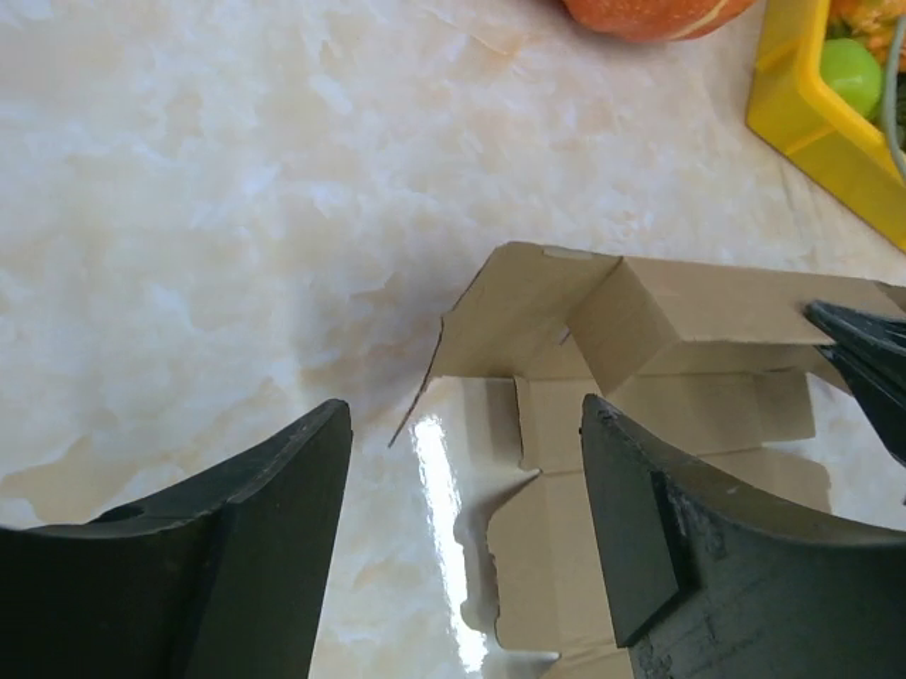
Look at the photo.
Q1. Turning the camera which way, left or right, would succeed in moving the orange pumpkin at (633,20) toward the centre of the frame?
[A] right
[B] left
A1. [A]

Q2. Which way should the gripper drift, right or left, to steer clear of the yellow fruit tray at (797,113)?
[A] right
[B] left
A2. [B]

